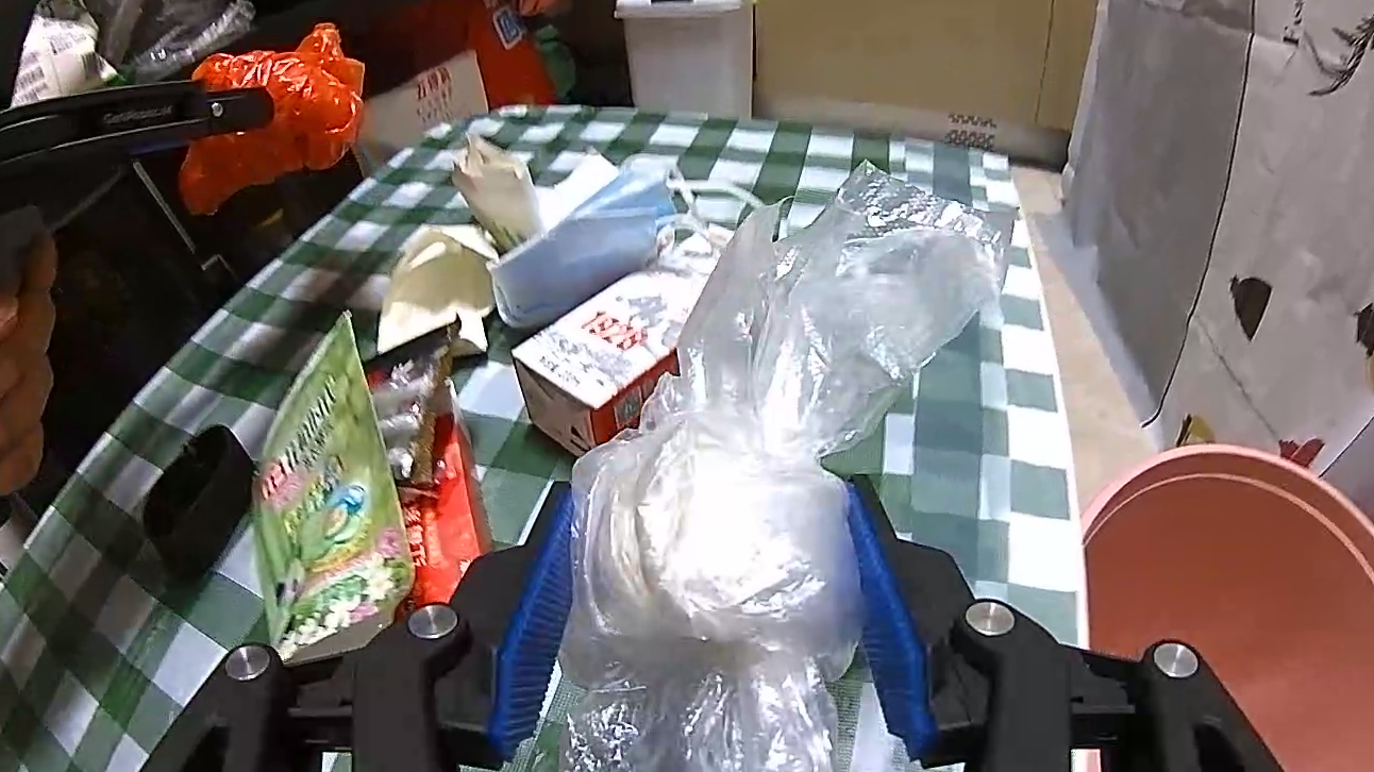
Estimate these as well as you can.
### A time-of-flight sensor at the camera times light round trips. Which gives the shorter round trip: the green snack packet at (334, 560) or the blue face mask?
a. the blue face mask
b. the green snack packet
b.

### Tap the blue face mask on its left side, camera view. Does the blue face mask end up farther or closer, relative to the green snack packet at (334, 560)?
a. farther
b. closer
a.

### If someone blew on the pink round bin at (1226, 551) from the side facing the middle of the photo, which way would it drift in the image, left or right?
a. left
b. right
b.

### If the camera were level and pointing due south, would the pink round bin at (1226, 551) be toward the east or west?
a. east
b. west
b.

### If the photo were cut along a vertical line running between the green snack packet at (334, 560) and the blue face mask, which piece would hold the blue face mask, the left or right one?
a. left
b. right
b.

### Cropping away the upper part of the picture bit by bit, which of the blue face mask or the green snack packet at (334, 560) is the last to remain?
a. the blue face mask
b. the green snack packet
b.

